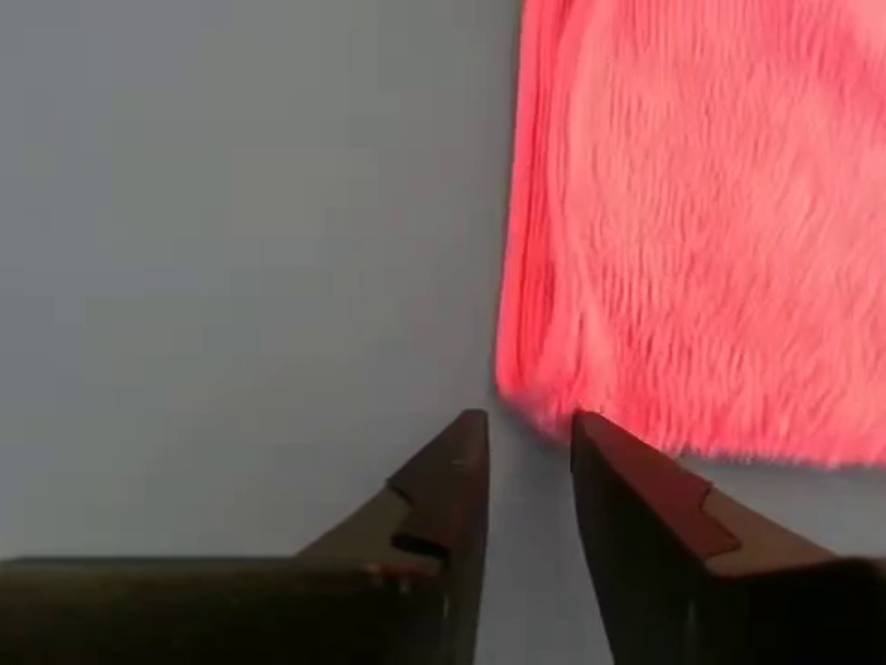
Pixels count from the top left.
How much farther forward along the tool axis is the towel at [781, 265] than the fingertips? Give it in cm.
5.0

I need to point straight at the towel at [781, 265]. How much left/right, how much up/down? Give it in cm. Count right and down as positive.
(6.8, -2.0)

